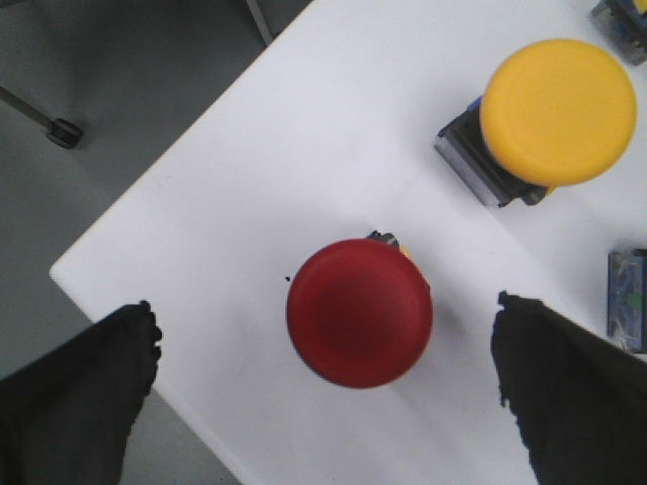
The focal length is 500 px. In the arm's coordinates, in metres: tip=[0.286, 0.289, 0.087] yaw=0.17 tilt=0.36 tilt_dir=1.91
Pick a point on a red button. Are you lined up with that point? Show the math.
Red button: pixel (358, 298)
Where the gripper would land: (324, 349)
Error right in the picture ≈ 0.008 m
Error up in the picture ≈ 0.014 m
Picture right, in the arm's axes = (cos(yaw), sin(yaw)) = (cos(0.17), sin(0.17)) = (0.986, 0.169)
Picture up, in the arm's axes = (-sin(yaw), cos(yaw)) = (-0.169, 0.986)
Move = error right · picture right + error up · picture up = 0.008 · (0.986, 0.169) + 0.014 · (-0.169, 0.986) = (0.006, 0.015) m
Target = tip + move = (0.286, 0.289) + (0.006, 0.015) = (0.292, 0.304) m
Distance to move = √(0.006² + 0.015²) = 0.016 m
Lined up (within 0.02 m)? 0.016 < 0.02, so yes
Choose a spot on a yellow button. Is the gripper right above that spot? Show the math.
Yellow button: pixel (558, 105)
Where the gripper would land: (324, 349)
Error right in the picture ≈ 0.057 m
Error up in the picture ≈ 0.065 m
Picture right, in the arm's axes = (cos(yaw), sin(yaw)) = (cos(0.17), sin(0.17)) = (0.986, 0.169)
Picture up, in the arm's axes = (-sin(yaw), cos(yaw)) = (-0.169, 0.986)
Move = error right · picture right + error up · picture up = 0.057 · (0.986, 0.169) + 0.065 · (-0.169, 0.986) = (0.045, 0.074) m
Target = tip + move = (0.286, 0.289) + (0.045, 0.074) = (0.331, 0.363) m
Distance to move = √(0.045² + 0.074²) = 0.087 m
Lined up (within 0.02 m)? 0.087 ≥ 0.02, so no
